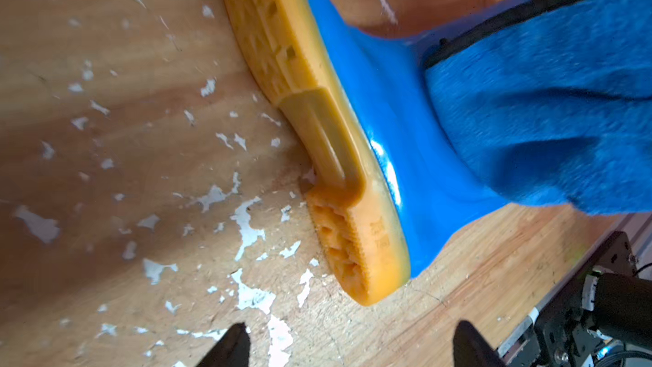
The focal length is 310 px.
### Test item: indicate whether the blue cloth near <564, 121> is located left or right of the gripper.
Confirmed: right.

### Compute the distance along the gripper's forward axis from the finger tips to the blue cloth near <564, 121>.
Around 3.6 in to go.

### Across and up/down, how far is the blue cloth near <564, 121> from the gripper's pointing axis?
Shift 4.5 in to the right and 1.3 in up.

